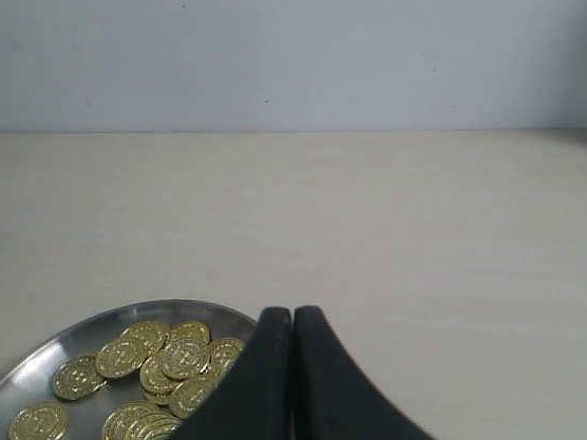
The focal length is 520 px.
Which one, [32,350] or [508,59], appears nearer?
[32,350]

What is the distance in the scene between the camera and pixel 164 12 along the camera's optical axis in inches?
24.01

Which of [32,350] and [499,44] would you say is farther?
[499,44]

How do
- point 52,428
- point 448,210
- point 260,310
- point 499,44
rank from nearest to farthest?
point 52,428
point 260,310
point 448,210
point 499,44

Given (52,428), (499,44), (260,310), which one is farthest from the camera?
(499,44)

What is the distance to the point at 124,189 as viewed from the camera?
22.75 inches

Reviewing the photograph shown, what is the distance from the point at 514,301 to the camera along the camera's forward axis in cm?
40.8

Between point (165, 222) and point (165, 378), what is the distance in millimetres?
207

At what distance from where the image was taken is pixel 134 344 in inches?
14.53

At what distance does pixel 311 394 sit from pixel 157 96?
2.122 feet

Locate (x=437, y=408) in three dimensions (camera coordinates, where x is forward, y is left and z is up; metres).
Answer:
(0.331, -0.089, -0.117)

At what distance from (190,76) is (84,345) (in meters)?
0.39

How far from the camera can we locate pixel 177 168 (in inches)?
24.29

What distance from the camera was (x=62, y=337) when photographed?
372mm

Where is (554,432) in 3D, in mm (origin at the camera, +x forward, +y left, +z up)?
(315, -154, -125)

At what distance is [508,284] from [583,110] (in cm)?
35.0

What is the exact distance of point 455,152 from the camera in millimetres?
626

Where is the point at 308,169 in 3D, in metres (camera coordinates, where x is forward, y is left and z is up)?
(0.603, -0.018, 0.059)

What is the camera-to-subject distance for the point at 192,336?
0.37m

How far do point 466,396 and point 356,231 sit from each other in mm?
192

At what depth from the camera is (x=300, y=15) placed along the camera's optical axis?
23.71 inches

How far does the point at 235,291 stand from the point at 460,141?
0.37 metres

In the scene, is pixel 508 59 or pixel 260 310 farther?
pixel 508 59
